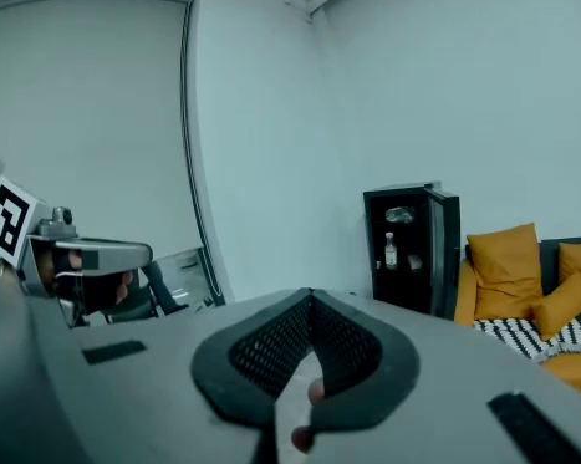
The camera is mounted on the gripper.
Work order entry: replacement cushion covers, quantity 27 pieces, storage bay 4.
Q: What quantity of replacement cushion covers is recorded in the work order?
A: 27 pieces
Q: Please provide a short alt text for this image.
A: A gripper's view of a pale room with an open black cabinet and mustard-yellow cushions.
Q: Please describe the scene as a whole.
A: The view is of an indoor space with plain, pale walls and a grey surface in the foreground, where the dark, textured jaws of a gripper are visible. An open black cabinet containing a bottle and other items stands beside a seat with mustard-yellow cushions and a black-and-white patterned fabric. At the left, a hand holds a grey device bearing a black-and-white square marker.
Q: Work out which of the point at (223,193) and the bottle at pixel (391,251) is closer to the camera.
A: point at (223,193)
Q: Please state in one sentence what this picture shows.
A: The picture shows a room seen past the dark jaws of a gripper, with an open black cabinet holding a bottle, a seat with mustard-yellow cushions, and a hand holding a device at the left.
